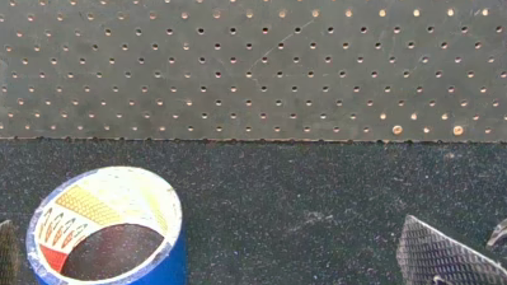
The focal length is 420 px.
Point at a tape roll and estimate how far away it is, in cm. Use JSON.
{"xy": [104, 230], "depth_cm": 29.5}
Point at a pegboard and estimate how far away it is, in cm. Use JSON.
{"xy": [291, 1], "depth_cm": 32.0}
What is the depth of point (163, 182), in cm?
26.2
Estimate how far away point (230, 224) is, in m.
0.297
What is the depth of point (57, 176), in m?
0.347
